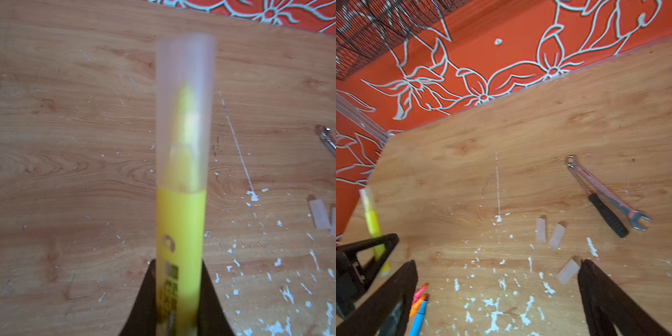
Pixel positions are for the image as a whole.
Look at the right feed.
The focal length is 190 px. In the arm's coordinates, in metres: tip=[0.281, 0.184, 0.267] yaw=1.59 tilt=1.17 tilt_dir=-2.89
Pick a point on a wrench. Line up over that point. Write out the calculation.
Wrench: at (611, 196)
Going straight down, the gripper lands at: (578, 297)
Error right in the image ≈ 0.085 m
Error up in the image ≈ 0.128 m
Image right, in the arm's axes = (cos(yaw), sin(yaw)) = (cos(1.59), sin(1.59)) = (-0.019, 1.000)
Image up, in the arm's axes = (-sin(yaw), cos(yaw)) = (-1.000, -0.019)
Move = error right × image right + error up × image up = 0.085 × (-0.019, 1.000) + 0.128 × (-1.000, -0.019) = (-0.130, 0.083) m
New position = tip + move = (0.281, 0.184) + (-0.130, 0.083) = (0.151, 0.267) m
Length of the move = √((-0.130)² + 0.083²) = 0.154 m
Lined up already (within 0.02 m)? 0.154 ≥ 0.02, so no
